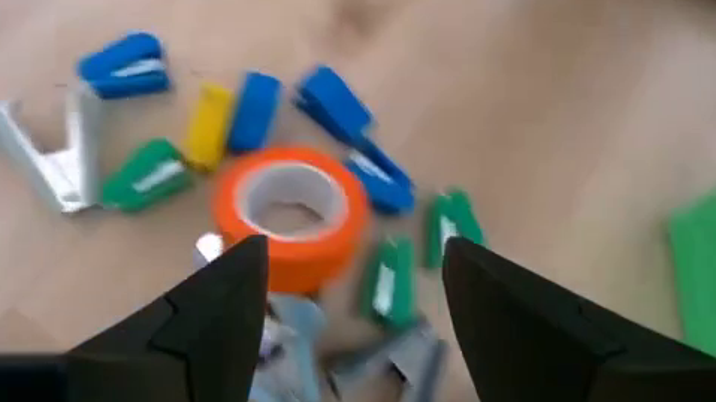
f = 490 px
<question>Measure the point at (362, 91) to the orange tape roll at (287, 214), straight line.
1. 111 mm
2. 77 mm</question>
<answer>2. 77 mm</answer>
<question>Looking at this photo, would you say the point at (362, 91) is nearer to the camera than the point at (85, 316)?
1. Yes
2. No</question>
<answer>2. No</answer>
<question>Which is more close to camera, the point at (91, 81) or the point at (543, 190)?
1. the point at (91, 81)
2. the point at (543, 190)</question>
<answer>1. the point at (91, 81)</answer>
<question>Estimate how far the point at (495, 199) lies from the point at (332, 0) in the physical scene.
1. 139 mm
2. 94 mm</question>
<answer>1. 139 mm</answer>
